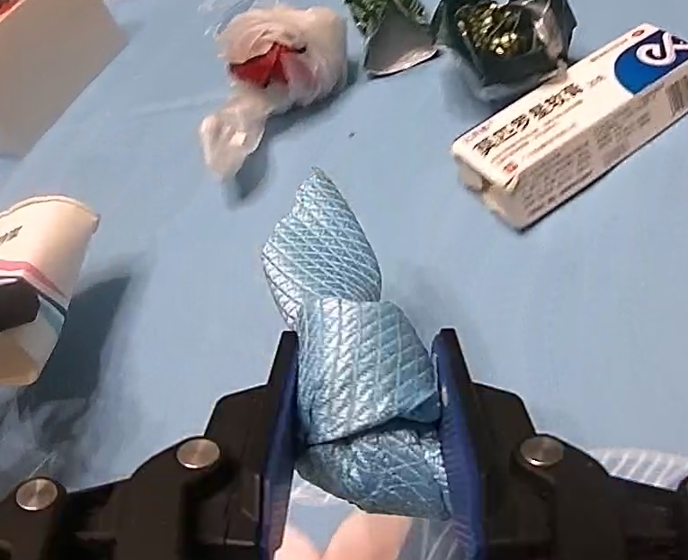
Prompt: what is distance of point (x=292, y=41) to the camera
Reply in plain English.
Response: Point (x=292, y=41) appears at a camera distance of 288 mm.

Prompt: Looking at this photo, what's the depth of the crumpled light-blue quilted wrapper at (x=346, y=335)? Reply in plain English.
Response: Relative to the camera, the crumpled light-blue quilted wrapper at (x=346, y=335) sits at a depth of 118 mm.

Prompt: Which is closer to the camera if you compare point (x=236, y=483) and the white medicine box at (x=589, y=123)? Reply in plain English.
Response: Comparing how far point (x=236, y=483) and the white medicine box at (x=589, y=123) are from the camera, the nearer is point (x=236, y=483).

Prompt: Tell me the distance between the camera and point (x=402, y=415). Reply in plain English.
Response: From the lens, point (x=402, y=415) is about 112 mm away.

